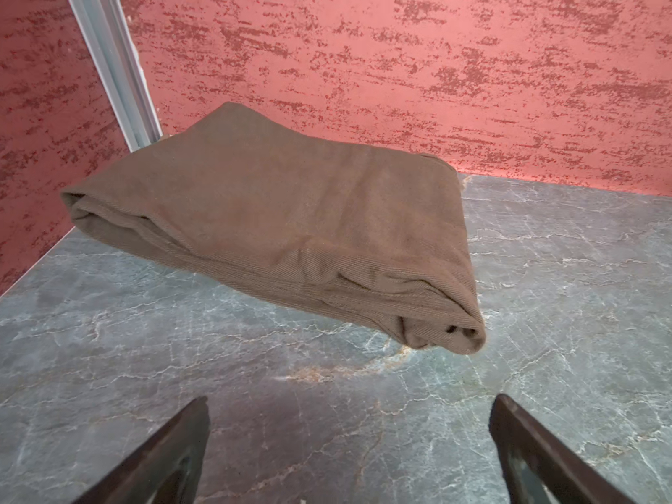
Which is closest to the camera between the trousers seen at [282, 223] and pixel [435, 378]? Pixel [435, 378].
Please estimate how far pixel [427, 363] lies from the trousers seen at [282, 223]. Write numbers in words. Sixteen centimetres.
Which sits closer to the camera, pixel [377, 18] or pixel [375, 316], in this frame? Pixel [375, 316].
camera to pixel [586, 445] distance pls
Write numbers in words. Eighteen centimetres.
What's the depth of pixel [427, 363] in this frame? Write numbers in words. Twenty-one centimetres.
